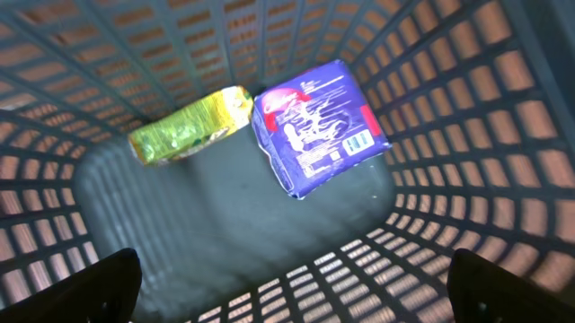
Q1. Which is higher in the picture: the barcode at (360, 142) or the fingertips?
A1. the barcode at (360, 142)

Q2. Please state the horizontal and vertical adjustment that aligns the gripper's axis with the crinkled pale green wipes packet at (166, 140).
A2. left: 12.7 cm / down: 4.1 cm

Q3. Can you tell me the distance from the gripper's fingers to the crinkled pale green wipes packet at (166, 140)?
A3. about 25.0 cm

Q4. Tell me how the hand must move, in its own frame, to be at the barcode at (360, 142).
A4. right: 8.0 cm / down: 5.0 cm / forward: 23.1 cm

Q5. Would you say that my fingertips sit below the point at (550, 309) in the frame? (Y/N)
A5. N

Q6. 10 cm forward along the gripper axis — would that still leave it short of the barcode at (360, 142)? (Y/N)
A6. Y

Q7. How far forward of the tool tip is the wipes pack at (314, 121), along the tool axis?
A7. about 23.5 cm

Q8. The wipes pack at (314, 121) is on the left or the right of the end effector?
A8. right

